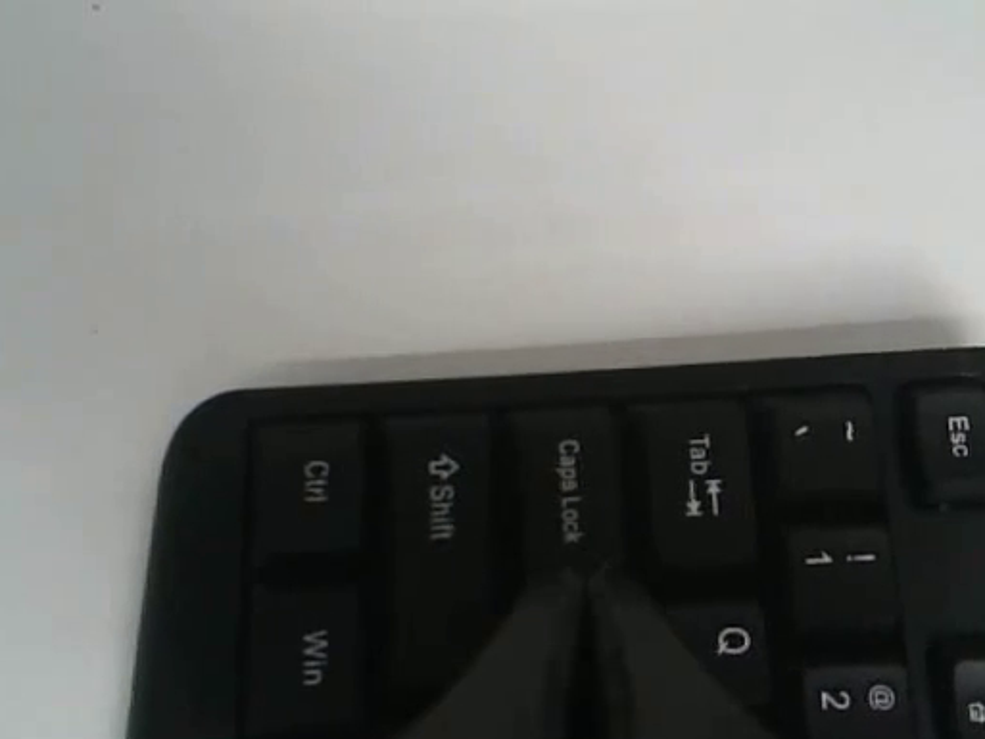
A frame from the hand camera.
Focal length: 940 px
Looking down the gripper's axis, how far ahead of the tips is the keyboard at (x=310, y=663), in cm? Approximately 1.2 cm.
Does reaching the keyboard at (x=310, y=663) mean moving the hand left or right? Left, that's it.
